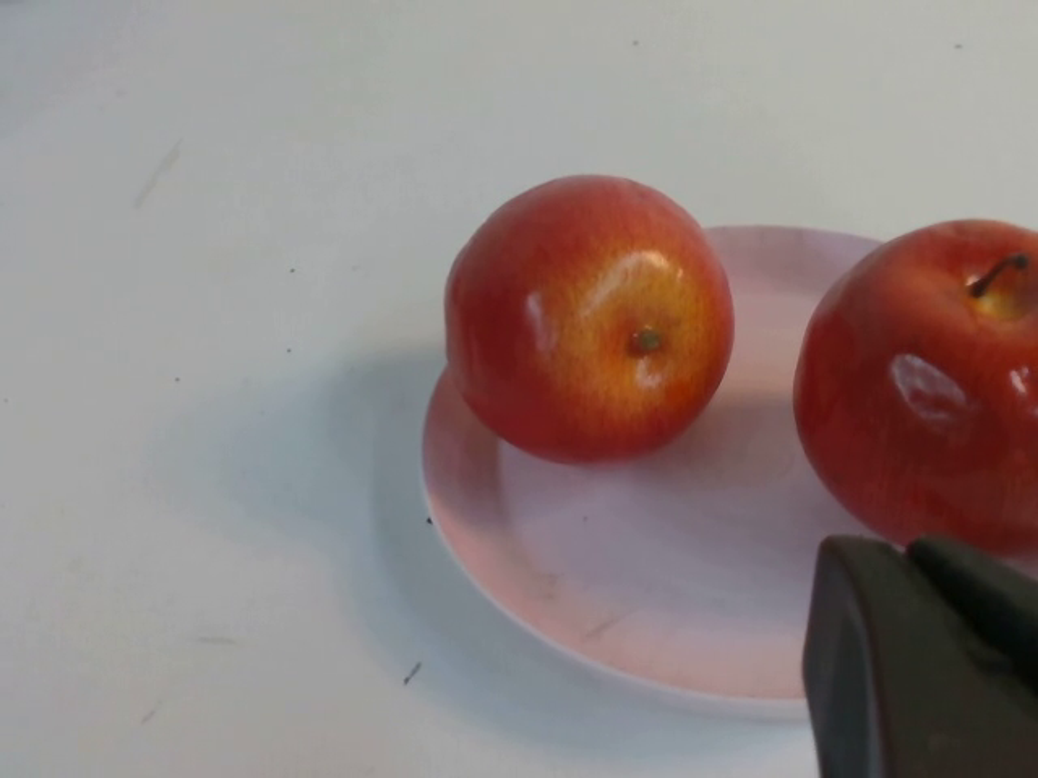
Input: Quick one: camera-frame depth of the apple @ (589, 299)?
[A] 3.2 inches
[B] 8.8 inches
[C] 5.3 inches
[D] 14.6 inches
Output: [B] 8.8 inches
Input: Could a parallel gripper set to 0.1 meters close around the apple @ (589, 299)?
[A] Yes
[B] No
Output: [A] Yes
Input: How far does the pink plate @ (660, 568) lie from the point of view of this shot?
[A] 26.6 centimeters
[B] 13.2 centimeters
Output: [A] 26.6 centimeters
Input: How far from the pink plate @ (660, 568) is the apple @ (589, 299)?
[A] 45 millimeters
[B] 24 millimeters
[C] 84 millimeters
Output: [C] 84 millimeters
